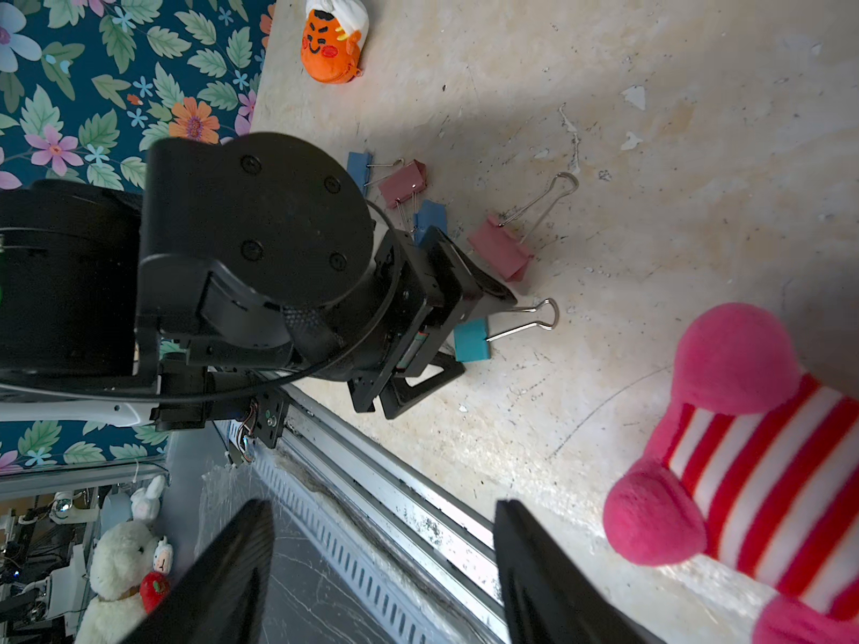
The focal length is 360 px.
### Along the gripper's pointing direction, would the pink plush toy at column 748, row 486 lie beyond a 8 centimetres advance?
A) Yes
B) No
B

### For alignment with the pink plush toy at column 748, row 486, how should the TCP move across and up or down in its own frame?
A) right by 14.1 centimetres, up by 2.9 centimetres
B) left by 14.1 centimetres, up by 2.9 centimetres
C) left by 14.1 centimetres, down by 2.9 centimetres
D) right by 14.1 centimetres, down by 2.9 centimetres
D

